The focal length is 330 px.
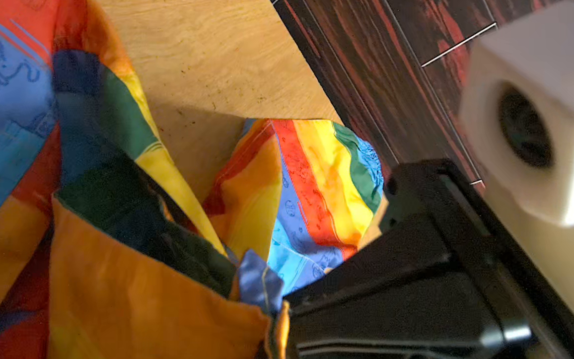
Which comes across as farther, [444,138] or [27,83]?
[444,138]

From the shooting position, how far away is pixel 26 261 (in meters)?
0.15

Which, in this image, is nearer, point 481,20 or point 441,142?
point 481,20

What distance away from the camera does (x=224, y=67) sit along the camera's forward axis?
376mm

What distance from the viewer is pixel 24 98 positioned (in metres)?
0.17

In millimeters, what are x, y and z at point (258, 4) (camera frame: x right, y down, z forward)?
(-44, -251, 497)

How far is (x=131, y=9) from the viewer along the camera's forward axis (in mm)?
291

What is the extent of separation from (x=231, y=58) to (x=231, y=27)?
0.05 metres

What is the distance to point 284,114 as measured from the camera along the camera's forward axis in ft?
1.47

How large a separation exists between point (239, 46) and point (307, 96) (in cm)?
14.9

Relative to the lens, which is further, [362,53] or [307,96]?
[362,53]

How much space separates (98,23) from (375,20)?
48.1 cm

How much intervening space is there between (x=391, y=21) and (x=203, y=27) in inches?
13.26

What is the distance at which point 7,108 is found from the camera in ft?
0.53

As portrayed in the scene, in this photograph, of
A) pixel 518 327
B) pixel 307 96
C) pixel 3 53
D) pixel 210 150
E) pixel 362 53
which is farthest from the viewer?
pixel 362 53

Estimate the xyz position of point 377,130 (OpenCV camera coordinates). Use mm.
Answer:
(171, -90, 656)

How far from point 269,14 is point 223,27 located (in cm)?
14.5

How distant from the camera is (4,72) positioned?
6.37 inches

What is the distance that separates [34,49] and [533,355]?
250 mm

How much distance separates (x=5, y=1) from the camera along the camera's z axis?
0.549 ft

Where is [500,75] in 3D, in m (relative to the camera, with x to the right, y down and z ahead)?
(0.046, -0.021, 0.075)

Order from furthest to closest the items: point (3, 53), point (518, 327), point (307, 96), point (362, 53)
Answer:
point (362, 53) > point (307, 96) > point (3, 53) > point (518, 327)

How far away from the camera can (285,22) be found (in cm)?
59.7
